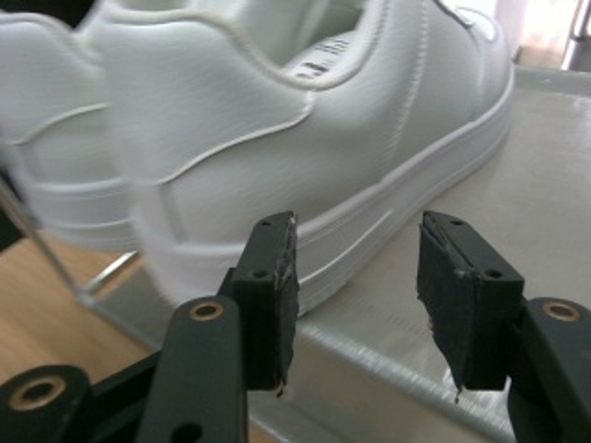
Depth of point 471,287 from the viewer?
Around 7 cm
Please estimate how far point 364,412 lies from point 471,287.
Around 27 cm
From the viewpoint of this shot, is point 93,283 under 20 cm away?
No
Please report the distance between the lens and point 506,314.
Around 7 cm
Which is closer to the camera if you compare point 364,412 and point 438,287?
Point 438,287
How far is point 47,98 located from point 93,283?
Around 34 cm
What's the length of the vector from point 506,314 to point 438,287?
Around 2 cm
